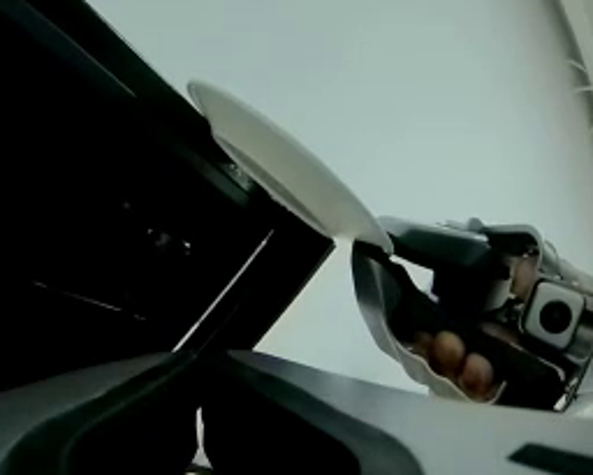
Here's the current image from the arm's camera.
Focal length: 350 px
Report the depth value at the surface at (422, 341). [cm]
19.1

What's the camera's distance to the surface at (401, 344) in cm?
19.2

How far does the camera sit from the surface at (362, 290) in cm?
19.6

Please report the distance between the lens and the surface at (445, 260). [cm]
19.7

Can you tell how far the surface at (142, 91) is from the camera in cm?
18.0

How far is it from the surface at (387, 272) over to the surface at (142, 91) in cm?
17.1

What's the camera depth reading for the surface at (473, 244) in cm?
20.7

